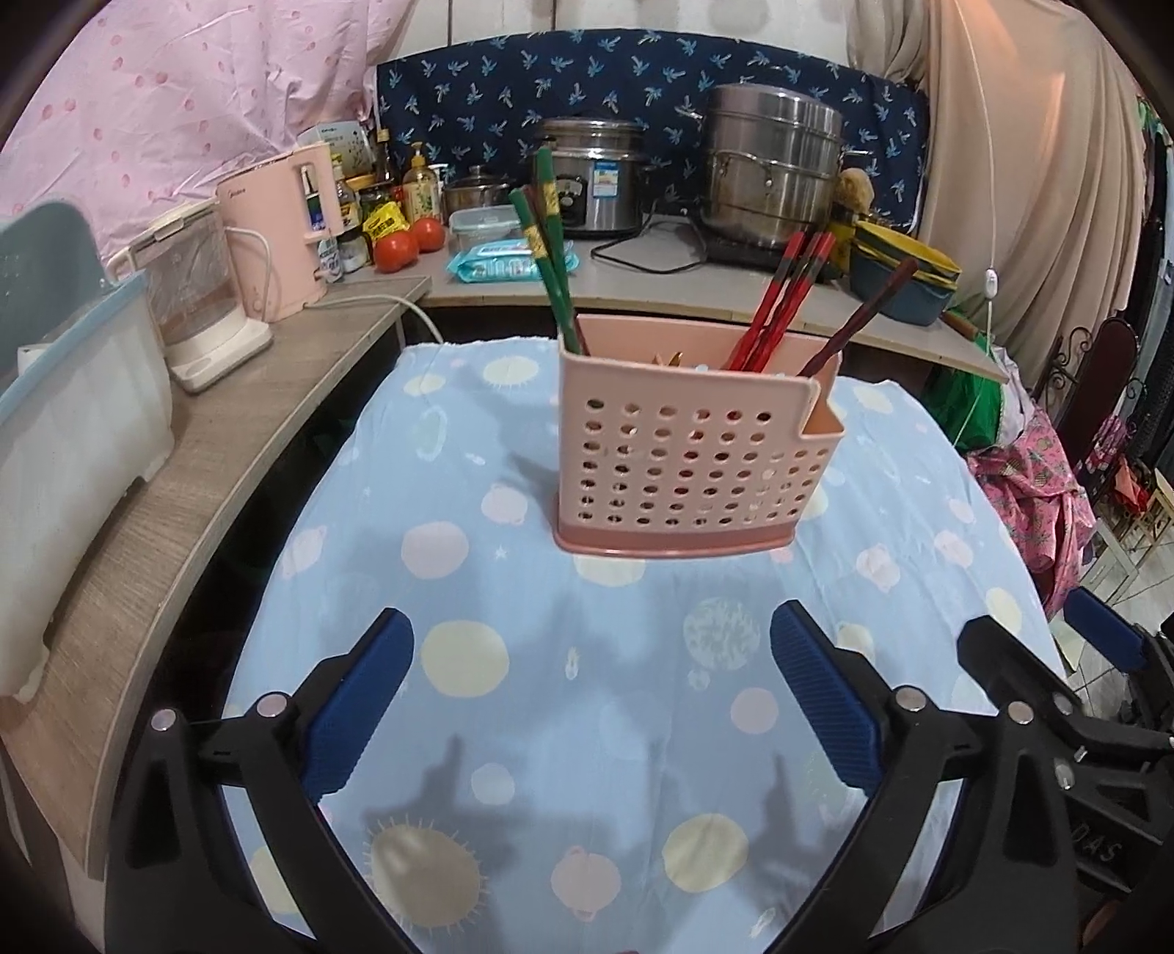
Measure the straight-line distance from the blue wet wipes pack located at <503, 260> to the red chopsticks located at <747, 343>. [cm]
49.6
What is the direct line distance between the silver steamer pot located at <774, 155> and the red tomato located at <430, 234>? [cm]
66.5
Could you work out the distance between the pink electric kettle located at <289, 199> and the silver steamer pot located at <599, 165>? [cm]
55.6
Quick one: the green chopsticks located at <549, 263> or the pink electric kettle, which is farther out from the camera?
pink electric kettle
